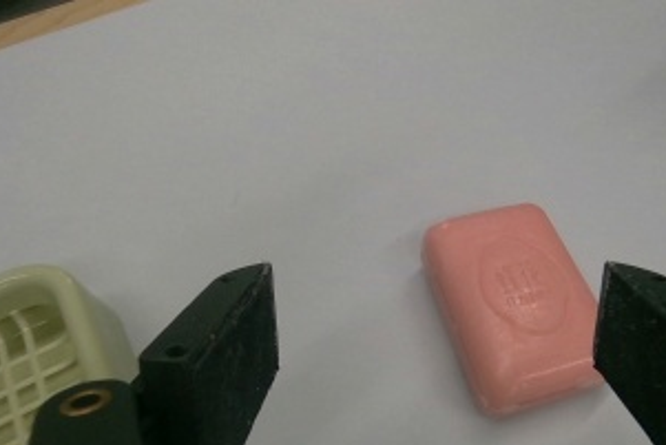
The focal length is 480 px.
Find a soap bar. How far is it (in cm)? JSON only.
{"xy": [514, 306], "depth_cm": 17.1}
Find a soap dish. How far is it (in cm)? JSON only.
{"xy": [3, 370], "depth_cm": 16.7}
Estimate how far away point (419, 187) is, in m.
0.238
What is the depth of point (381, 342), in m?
0.193
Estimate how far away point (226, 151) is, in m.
0.249
